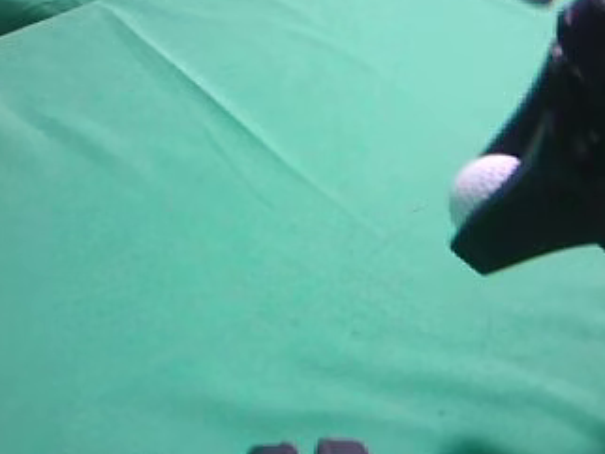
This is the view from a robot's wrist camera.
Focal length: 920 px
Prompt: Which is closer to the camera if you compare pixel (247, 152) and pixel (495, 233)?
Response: Pixel (495, 233)

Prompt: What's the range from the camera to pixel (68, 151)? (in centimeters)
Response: Approx. 59.9 centimeters

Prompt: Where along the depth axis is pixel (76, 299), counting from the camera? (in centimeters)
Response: Approx. 49.7 centimeters

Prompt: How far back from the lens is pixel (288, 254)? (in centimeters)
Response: Approx. 51.2 centimeters

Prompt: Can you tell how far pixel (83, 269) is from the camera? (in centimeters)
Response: Approx. 51.4 centimeters

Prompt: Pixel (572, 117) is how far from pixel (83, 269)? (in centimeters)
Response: Approx. 29.1 centimeters

